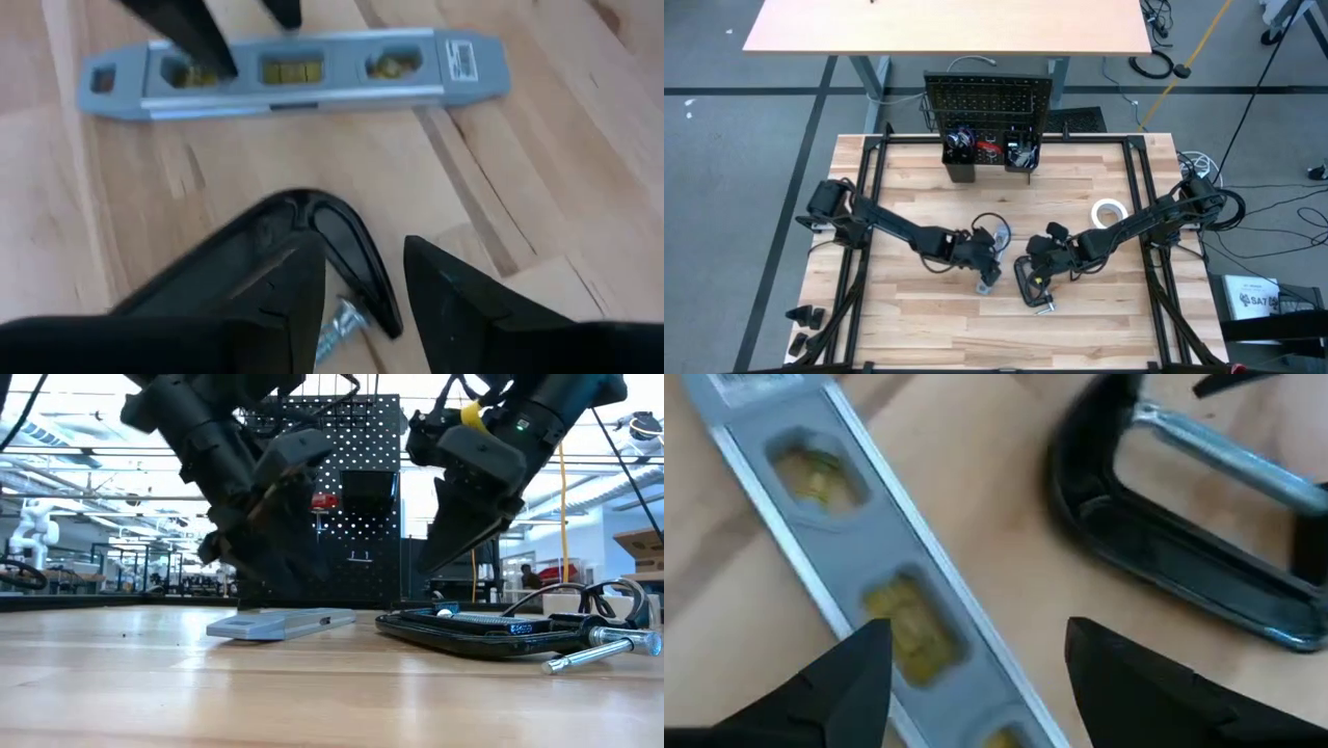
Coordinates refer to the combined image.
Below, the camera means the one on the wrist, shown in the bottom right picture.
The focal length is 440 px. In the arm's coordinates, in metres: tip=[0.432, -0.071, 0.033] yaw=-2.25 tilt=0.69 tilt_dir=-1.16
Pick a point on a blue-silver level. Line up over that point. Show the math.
Blue-silver level: at (844, 548)
Going straight down, the gripper lands at: (946, 646)
Gap right in the image ≈ -0.032 m
Gap up in the image ≈ 0.027 m
Image right, in the arm's axes = (cos(yaw), sin(yaw)) = (cos(-2.25), sin(-2.25)) = (-0.628, -0.778)
Image up, in the arm's axes = (-sin(yaw), cos(yaw)) = (0.778, -0.628)
Move = gap right × image right + gap up × image up = -0.032 × (-0.628, -0.778) + 0.027 × (0.778, -0.628) = (0.041, 0.008) m
New position = tip + move = (0.432, -0.071) + (0.041, 0.008) = (0.473, -0.063) m
Length of the move = √(0.041² + 0.008²) = 0.042 m
Lined up already (within 0.02 m)? 0.042 ≥ 0.02, so no
